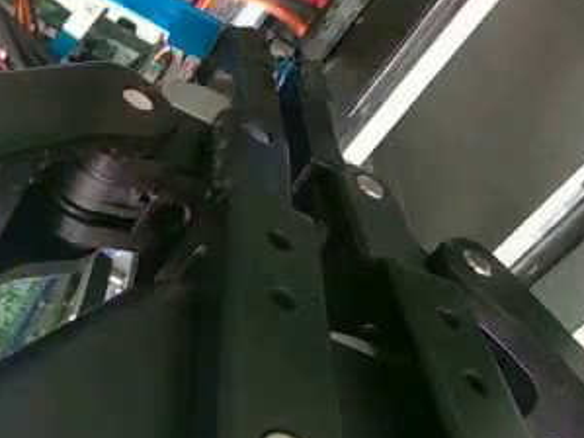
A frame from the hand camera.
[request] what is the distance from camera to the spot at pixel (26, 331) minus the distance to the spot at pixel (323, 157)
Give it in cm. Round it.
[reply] About 28 centimeters.
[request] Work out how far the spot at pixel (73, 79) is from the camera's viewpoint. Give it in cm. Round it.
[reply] About 10 centimeters.
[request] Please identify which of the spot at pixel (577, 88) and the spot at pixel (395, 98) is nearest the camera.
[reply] The spot at pixel (395, 98).
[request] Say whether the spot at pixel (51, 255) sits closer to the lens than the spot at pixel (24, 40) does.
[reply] Yes.
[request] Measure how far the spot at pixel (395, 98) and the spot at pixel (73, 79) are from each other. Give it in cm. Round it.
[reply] About 9 centimeters.
